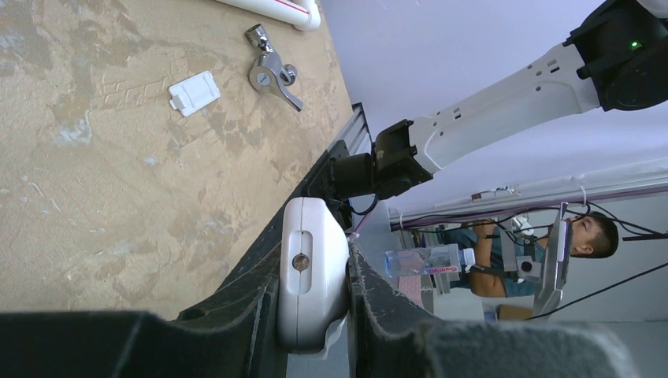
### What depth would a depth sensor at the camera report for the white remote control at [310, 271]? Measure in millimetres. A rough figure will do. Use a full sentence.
From the lens, the white remote control at [310, 271] is about 98 millimetres away.

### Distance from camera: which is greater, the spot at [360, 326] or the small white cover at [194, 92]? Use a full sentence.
Measured from the camera, the farther of the spot at [360, 326] and the small white cover at [194, 92] is the small white cover at [194, 92].

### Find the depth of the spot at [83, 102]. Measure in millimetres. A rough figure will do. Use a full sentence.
Along the camera's viewing axis, the spot at [83, 102] is 191 millimetres out.

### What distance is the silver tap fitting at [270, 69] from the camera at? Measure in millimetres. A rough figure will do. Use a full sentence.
The camera's distance to the silver tap fitting at [270, 69] comes out to 348 millimetres.

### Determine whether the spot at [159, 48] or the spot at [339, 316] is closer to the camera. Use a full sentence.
Between the spot at [159, 48] and the spot at [339, 316], the one closer to the camera is the spot at [339, 316].

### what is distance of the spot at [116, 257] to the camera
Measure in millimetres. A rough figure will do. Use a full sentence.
From where the picture was taken, the spot at [116, 257] is about 194 millimetres away.

